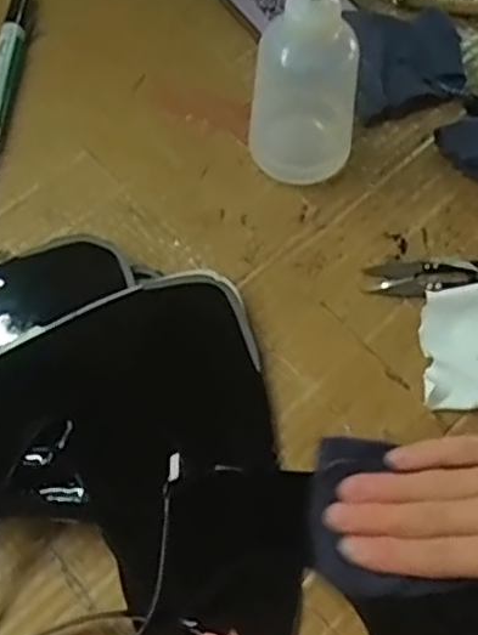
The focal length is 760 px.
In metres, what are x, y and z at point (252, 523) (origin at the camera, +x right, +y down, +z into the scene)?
(0.007, 0.105, 0.383)

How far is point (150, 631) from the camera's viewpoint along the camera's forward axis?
1.206ft

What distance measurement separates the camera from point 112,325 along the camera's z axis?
41.8 cm

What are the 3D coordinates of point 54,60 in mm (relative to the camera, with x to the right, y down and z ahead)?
(-130, -182, 539)

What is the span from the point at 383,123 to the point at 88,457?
29.5 centimetres

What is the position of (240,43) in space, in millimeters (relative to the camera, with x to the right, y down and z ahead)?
(1, -195, 540)

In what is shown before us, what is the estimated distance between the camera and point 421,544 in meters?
0.370

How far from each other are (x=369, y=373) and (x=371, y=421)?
0.029 m

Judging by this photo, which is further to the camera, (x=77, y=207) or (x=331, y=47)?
(x=77, y=207)

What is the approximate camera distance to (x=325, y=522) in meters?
0.385

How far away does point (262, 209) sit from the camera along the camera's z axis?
1.584 feet

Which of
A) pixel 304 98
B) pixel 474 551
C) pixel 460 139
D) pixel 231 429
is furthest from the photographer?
pixel 460 139

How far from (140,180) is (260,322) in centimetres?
12.8

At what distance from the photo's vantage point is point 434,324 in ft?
1.441

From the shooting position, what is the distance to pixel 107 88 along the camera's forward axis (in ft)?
1.725

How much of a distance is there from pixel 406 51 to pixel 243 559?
353 millimetres

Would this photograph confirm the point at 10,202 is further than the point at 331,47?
Yes

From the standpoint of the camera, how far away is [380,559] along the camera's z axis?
0.373 metres

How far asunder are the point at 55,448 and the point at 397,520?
17.6cm

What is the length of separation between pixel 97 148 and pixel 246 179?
0.100m

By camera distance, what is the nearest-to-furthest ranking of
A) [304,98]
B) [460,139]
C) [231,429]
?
[231,429]
[304,98]
[460,139]

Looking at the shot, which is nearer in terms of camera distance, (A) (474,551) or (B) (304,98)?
(A) (474,551)

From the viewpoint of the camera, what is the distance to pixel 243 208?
0.484 m
